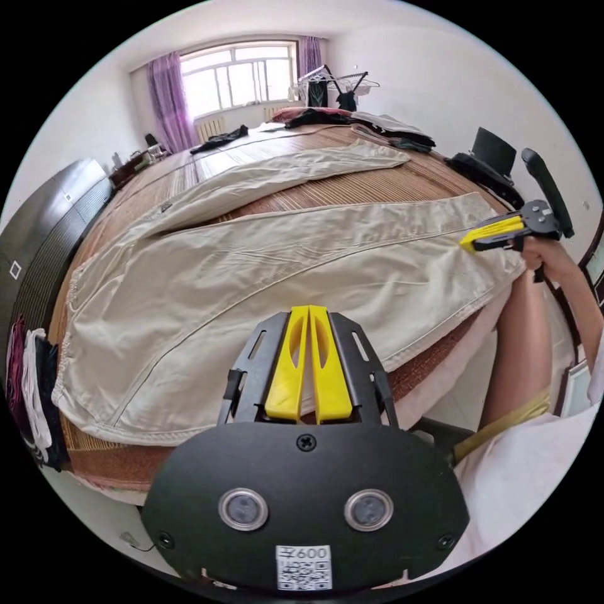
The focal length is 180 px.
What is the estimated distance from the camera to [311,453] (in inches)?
1.69

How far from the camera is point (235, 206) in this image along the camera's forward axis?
395 millimetres

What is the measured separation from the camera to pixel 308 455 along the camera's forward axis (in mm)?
43
